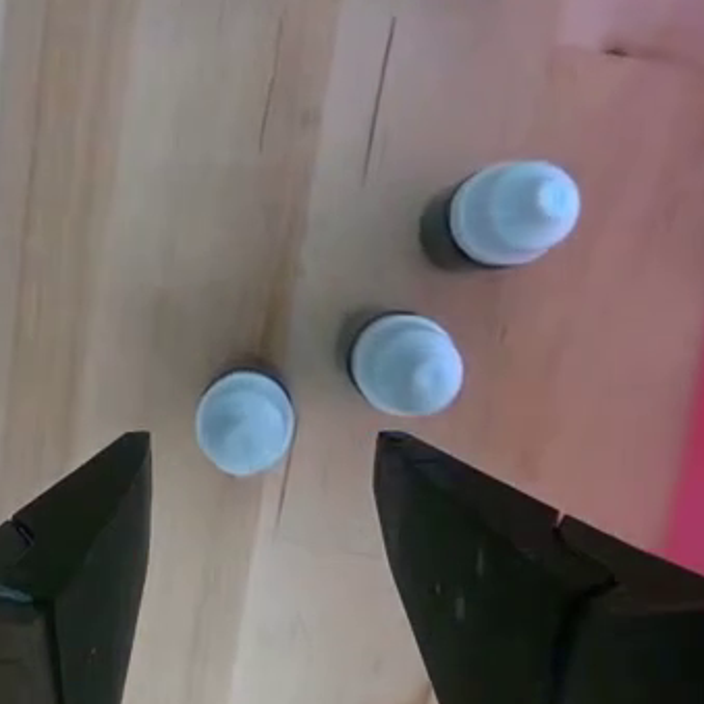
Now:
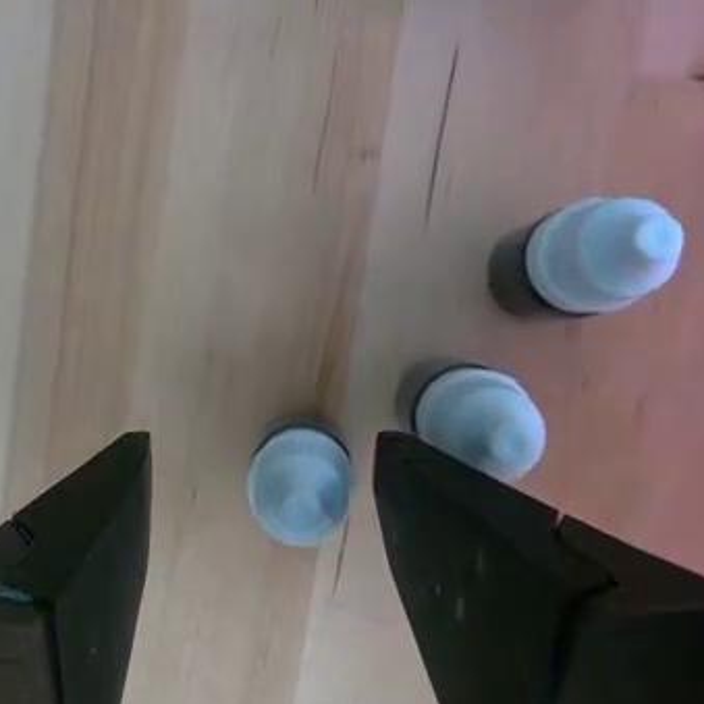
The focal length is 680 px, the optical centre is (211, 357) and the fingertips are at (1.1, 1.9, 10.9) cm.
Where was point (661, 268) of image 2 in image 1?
[559, 226]
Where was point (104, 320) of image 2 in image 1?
[62, 274]
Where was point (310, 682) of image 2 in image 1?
[255, 605]
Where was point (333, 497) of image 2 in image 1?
[274, 432]
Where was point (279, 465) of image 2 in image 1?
[225, 405]
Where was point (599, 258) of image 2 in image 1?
[507, 216]
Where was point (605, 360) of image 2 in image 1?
[516, 308]
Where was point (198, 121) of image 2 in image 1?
[149, 84]
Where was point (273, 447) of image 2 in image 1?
[219, 389]
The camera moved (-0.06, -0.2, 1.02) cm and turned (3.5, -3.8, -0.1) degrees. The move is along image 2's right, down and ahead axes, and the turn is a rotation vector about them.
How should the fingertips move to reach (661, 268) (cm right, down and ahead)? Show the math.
In image 1: (559, 226)
Lens distortion: small
Corrected for the turn = (559, 226) rotated by (-3.5, 3.8, 0.1) degrees = (614, 265)
Parallax in x = 614 - 661 = -47 px
Pixels from centre = 614 - 211 = 403 px
Depth = (focal length × move right - pixels from centre × move ahead) / parallax = (680 × (-0.06) - 403 × 1.02) / (-47) = (-40.8 - 411.06) / (-47) = -451.86 / (-47) = 9.6 cm
Right of the camera = (x - centre x) × depth / focal length = (661 - 211) × 9.6 / 680 = 6.4 cm
Down from the camera = (y - centre y) × depth / focal length = (268 - 357) × 9.6 / 680 = -1.3 cm
Offset = (right, down, depth) - fingertips = (6.4, -1.3, 9.6) - (1.1, 1.9, 10.9) = (5.3, -3.2, -1.3) cm
Would the fingertips close on that exact spot? no
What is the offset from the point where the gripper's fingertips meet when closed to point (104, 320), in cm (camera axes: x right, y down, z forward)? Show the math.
In image 1: (62, 274)
Lens distortion: small
Corrected for the turn = (62, 274) rotated by (-3.5, 3.8, 0.1) degrees = (109, 316)
Parallax in x = 109 - 104 = 5 px, too small to triangulate
Depth by eye ≈ 14.7 cm
Right of the camera = (x - centre x) × depth / focal length = (104 - 211) × 14.7 / 680 = -2.3 cm
Down from the camera = (y - centre y) × depth / focal length = (320 - 357) × 14.7 / 680 = -0.8 cm
Offset = (right, down, depth) - fingertips = (-2.3, -0.8, 14.7) - (1.1, 1.9, 10.9) = (-3.4, -2.7, 3.8) cm
Would the fingertips close on that exact spot? no
